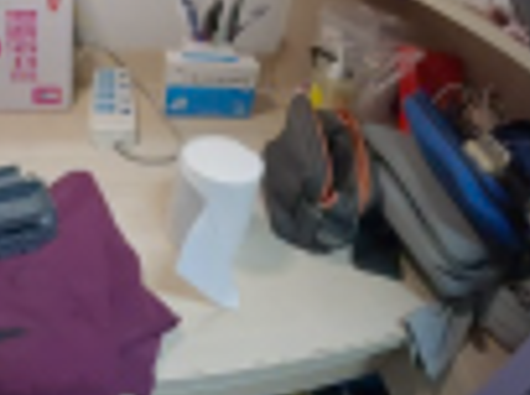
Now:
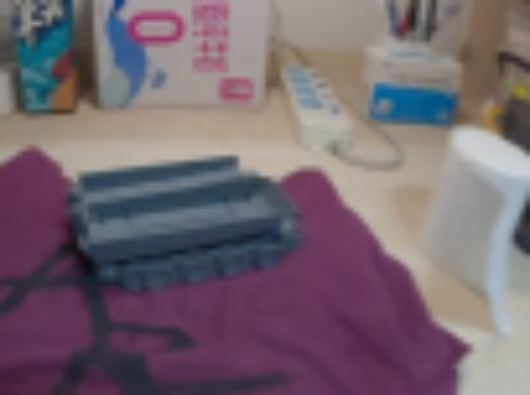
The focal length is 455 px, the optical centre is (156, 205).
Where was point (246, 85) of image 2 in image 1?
[55, 92]
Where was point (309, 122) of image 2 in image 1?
[97, 125]
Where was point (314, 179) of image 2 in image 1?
[81, 179]
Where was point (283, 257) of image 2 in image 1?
[41, 244]
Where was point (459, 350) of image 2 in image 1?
[172, 319]
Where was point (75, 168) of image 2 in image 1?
out of view
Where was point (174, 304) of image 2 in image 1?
out of view
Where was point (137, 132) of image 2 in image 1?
out of view
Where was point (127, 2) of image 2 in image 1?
out of view
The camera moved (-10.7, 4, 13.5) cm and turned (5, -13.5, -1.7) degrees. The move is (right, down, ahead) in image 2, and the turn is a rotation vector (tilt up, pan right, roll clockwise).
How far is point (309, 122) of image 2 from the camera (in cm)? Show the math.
Same point in image 1: (97, 125)
Lens distortion: too large to triangulate
Estimated depth ≈ 49.6 cm
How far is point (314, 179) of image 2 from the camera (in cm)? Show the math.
Same point in image 1: (81, 179)
Lens distortion: too large to triangulate
Estimated depth ≈ 40.0 cm
